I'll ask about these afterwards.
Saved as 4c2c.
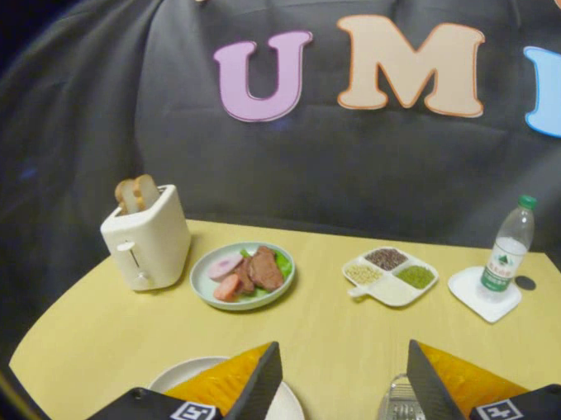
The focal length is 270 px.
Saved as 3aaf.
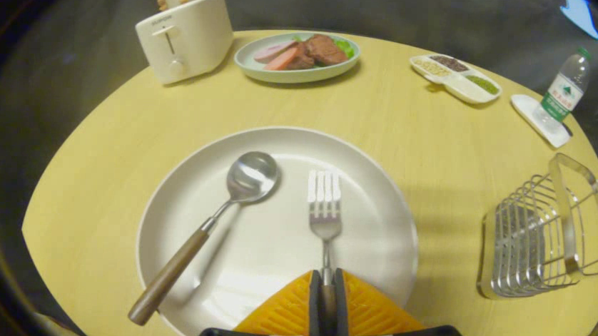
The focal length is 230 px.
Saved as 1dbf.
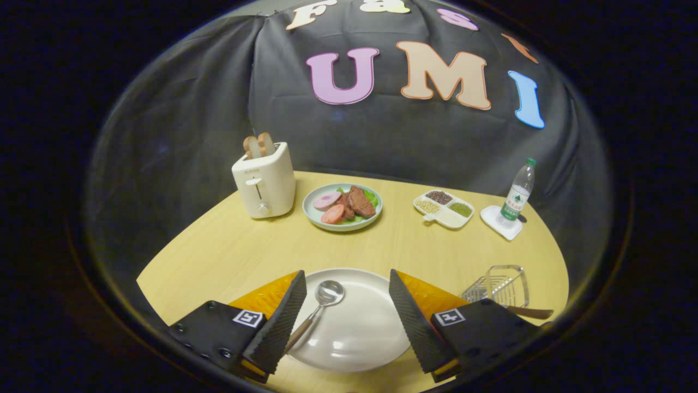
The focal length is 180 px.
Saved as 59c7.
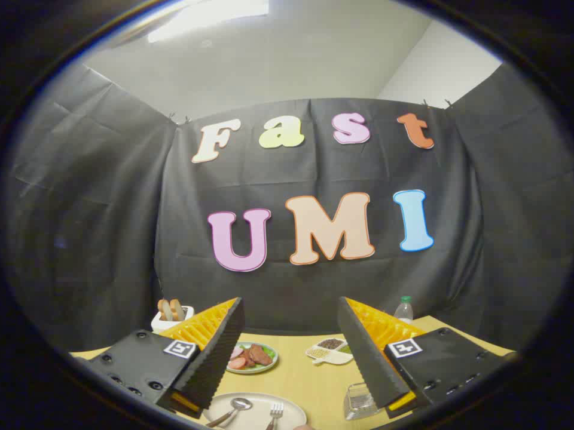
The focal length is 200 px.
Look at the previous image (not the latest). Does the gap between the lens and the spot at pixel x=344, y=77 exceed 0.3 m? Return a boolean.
true
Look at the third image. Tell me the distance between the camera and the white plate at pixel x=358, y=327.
Roughly 0.200 m from the viewpoint.
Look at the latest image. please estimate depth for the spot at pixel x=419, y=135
0.779 m from the camera.
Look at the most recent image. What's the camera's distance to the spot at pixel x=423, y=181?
Looks like 0.740 m.
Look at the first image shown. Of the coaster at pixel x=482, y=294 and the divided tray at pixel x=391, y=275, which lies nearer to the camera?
Should be the coaster.
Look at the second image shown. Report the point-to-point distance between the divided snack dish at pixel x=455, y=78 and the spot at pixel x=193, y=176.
My estimate is 0.419 m.
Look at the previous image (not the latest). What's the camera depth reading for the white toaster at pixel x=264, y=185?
About 0.392 m from the camera.
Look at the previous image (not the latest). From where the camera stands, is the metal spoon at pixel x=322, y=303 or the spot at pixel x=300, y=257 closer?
The metal spoon at pixel x=322, y=303 is nearer the lens.
